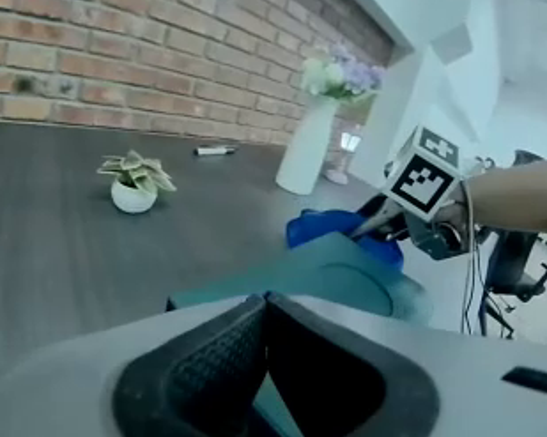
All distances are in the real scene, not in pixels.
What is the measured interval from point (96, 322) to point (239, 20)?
2.642 feet

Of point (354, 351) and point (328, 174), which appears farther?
point (328, 174)

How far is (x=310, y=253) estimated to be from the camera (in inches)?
11.19

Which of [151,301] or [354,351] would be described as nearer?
[354,351]

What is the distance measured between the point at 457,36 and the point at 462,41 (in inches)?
3.23

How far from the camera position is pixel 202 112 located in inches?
29.18

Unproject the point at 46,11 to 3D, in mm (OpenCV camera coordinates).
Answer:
(-480, -411, 338)

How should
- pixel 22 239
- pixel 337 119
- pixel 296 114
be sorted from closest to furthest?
1. pixel 22 239
2. pixel 296 114
3. pixel 337 119

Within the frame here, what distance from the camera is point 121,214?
33.6cm

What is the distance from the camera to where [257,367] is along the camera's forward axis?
0.348 ft

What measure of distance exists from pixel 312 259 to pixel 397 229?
13.0 centimetres

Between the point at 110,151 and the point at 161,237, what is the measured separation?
0.29 metres

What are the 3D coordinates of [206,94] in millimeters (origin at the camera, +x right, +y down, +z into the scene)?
(-200, -364, 715)

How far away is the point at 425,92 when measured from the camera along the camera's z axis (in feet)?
4.39

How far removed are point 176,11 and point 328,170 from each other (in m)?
0.65

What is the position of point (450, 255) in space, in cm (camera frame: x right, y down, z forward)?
(22.8, 5.6, 32.1)

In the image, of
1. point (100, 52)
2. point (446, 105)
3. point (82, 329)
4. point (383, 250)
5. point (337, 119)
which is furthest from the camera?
point (446, 105)

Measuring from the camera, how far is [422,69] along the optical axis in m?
1.19

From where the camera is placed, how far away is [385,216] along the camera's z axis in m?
0.33

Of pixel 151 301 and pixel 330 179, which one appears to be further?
pixel 330 179

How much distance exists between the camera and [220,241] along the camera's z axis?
372mm

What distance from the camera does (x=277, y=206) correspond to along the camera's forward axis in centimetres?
53.7

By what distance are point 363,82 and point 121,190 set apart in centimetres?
50.2
